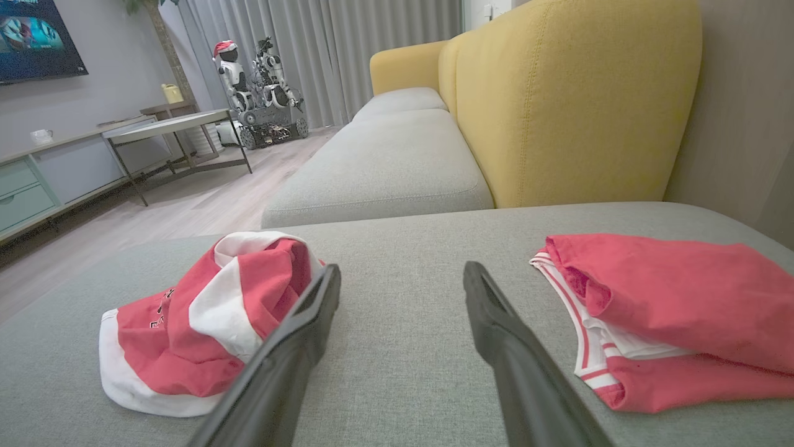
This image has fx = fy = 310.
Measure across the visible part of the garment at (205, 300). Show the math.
Real size ≈ 18.9 cm
Opposite edges: (122, 405), (260, 232)
Size in pixels = √((260 - 122)² + (405 - 232)²) = 221 px
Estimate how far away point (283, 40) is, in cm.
330.8
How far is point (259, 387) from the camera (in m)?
0.063
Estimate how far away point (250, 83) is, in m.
3.315
